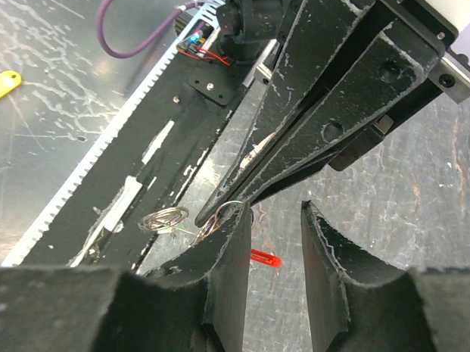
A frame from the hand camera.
Counting only the direction the gripper points, the yellow key is ahead of the jaw tips by 261 mm.
The horizontal offset in the image from the tool tip to the yellow key is 340 mm to the left.
